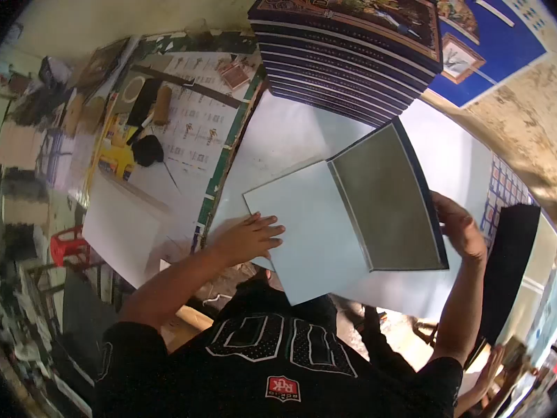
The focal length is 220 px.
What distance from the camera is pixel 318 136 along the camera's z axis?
0.493 meters

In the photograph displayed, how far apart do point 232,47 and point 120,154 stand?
459 millimetres

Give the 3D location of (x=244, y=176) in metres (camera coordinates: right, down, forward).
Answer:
(-0.081, -0.078, 0.509)

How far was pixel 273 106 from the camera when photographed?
1.666ft

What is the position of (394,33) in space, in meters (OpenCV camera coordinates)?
(0.165, -0.255, 0.196)

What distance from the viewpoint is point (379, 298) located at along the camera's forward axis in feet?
1.568

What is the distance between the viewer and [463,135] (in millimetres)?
440

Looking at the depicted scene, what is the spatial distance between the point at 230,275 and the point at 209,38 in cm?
124.1

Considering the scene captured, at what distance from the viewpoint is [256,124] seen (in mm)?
513

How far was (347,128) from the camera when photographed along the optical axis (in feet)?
1.603

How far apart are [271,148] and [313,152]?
101mm

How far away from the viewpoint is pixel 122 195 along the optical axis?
45.0cm

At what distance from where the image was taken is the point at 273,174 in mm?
500

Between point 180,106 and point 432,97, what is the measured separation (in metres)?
0.747

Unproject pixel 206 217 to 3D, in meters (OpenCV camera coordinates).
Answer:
(-0.170, 0.020, 0.491)

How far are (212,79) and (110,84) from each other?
474mm

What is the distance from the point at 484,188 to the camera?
0.470 meters

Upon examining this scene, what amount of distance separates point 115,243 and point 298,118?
56.5 centimetres
